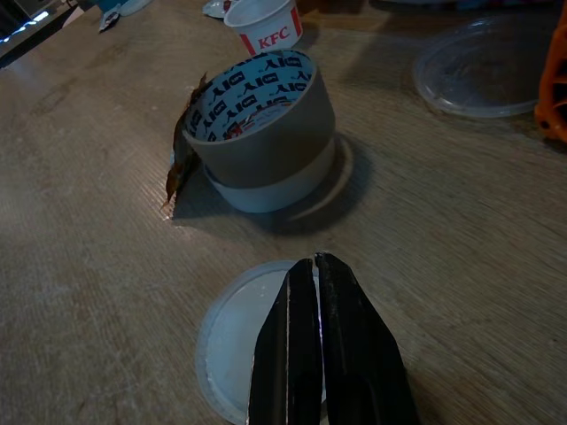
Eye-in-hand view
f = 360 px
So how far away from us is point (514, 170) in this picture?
about 161 mm

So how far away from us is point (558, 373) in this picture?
about 113 mm

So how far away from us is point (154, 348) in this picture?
about 174 mm

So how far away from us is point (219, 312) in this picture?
about 174 mm

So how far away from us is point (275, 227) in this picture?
about 195 mm

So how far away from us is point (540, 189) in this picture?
about 151 mm

